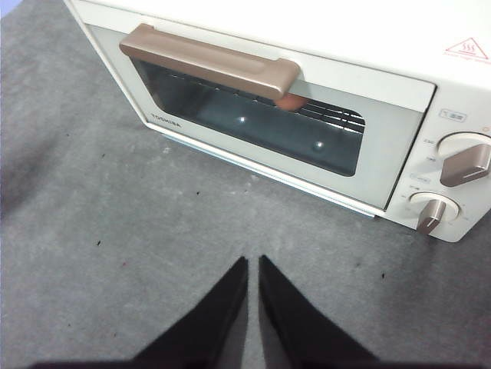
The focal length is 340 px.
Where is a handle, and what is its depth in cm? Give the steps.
Pixel: (211, 63)
Edge pixels: (204, 79), (213, 44)
Apparent span = √((213 − 204)² + (79 − 44)²) = 36 px
Physical span ≈ 2.6 cm
Depth = focal length × physical span / apparent span = 340 × 2.6 / 36 = 24.6 cm
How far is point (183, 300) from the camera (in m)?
0.344
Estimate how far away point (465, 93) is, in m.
0.183
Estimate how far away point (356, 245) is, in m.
0.347
